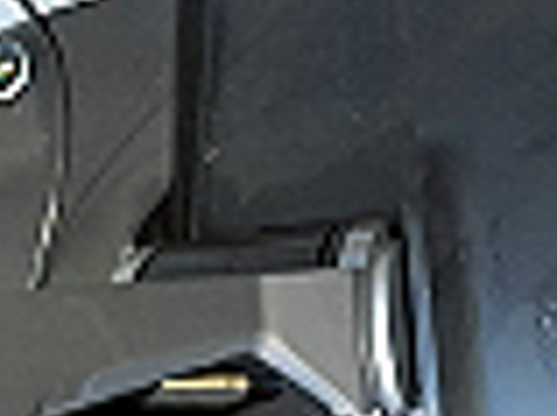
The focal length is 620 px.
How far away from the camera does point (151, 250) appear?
0.41 m

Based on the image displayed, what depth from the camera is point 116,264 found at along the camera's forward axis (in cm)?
49.6

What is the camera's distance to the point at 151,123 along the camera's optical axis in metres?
0.51

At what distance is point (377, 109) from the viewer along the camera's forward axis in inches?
18.14

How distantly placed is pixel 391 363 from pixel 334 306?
53 millimetres

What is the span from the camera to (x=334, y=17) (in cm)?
50.2

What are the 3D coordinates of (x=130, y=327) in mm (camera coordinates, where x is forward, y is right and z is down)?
(176, -42, 34)

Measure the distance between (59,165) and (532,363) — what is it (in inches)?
15.83

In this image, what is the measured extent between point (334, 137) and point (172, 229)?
0.473 ft

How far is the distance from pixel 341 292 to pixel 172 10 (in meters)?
0.33

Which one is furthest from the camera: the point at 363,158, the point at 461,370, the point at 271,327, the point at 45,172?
the point at 45,172

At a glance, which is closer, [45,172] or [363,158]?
[363,158]

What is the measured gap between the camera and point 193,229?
0.49 meters

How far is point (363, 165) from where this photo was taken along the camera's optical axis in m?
0.45

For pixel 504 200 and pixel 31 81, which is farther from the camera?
pixel 31 81

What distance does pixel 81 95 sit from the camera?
0.55 meters

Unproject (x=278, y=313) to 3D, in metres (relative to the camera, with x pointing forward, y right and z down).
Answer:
(0.254, 0.000, 0.044)

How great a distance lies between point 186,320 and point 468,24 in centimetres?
31.2

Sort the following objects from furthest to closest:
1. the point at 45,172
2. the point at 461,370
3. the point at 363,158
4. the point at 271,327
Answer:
1. the point at 45,172
2. the point at 363,158
3. the point at 461,370
4. the point at 271,327

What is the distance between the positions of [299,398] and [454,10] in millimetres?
289

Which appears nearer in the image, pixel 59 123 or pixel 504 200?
pixel 504 200

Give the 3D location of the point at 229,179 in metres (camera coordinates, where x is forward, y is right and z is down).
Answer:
(0.498, -0.039, -0.022)

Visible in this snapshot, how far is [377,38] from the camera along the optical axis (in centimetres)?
47.9
